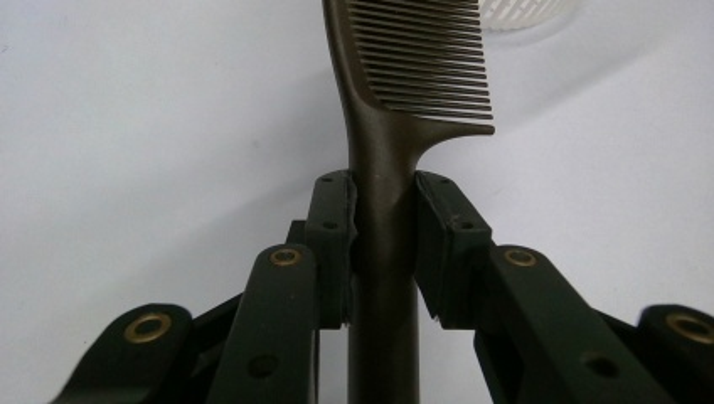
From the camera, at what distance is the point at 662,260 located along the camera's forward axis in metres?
0.172

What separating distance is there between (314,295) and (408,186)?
0.050m

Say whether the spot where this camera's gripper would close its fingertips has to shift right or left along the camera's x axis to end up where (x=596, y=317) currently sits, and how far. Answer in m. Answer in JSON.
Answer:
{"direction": "right", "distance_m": 0.027}

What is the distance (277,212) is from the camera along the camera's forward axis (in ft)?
0.490

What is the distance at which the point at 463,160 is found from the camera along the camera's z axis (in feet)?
0.561

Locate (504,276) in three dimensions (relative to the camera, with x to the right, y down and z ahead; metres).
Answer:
(0.026, 0.013, 0.065)

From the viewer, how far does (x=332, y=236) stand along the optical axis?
2.96 inches

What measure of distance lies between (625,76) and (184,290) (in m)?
0.250

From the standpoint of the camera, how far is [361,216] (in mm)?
98

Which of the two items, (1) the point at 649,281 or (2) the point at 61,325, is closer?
(2) the point at 61,325

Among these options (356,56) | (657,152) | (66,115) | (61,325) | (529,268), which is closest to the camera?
(529,268)

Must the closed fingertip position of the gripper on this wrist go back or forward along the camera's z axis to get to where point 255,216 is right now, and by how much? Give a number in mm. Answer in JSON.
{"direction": "forward", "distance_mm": 36}

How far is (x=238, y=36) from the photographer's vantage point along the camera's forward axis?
17.3 centimetres

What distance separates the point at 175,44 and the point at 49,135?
2.52 inches

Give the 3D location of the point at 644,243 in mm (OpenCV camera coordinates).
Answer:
(137, 19, 173)

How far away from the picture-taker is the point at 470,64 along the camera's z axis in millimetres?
114

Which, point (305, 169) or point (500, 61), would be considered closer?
point (305, 169)

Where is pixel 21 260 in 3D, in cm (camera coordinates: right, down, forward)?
(-12.0, 2.1, 12.9)

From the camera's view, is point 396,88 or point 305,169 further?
point 305,169

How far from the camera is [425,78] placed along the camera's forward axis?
0.348 ft

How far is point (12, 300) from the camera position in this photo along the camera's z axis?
0.125 meters

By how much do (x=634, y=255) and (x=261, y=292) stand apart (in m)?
0.182

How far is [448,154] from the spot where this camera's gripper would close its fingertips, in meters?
0.072

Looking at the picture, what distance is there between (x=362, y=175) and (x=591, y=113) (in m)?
0.159

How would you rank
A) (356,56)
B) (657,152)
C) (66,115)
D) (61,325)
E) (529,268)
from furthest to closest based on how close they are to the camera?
(657,152) → (66,115) → (61,325) → (356,56) → (529,268)

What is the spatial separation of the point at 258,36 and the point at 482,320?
16.2cm

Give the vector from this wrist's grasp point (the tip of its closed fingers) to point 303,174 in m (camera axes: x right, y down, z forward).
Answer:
(-0.033, -0.014, 0.045)
